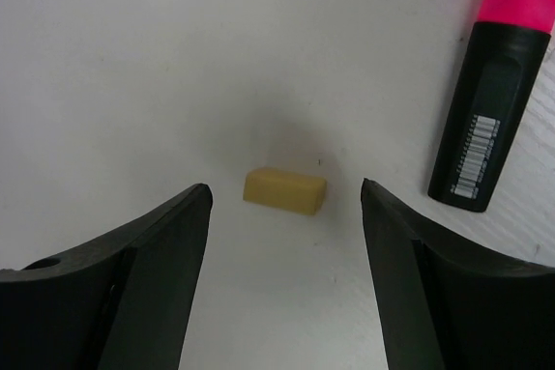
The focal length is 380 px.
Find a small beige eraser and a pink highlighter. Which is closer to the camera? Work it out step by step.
Small beige eraser: pixel (278, 188), depth: about 16.1 cm
Pink highlighter: pixel (511, 36), depth: about 13.9 cm
Compare the depths: 13.9 < 16.1
Closer: pink highlighter
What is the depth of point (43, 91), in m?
0.215
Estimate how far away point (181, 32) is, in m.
0.190
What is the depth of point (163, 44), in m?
0.193
